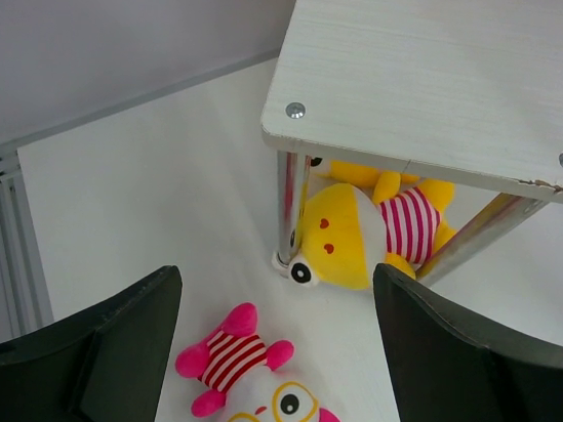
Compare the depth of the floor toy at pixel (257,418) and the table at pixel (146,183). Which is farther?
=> The table
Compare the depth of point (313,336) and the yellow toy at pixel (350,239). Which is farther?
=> Point (313,336)
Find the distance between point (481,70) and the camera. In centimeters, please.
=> 25.7 centimeters
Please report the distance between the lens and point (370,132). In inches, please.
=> 9.4 inches
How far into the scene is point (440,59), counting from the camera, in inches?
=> 10.3 inches
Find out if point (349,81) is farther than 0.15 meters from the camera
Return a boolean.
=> True
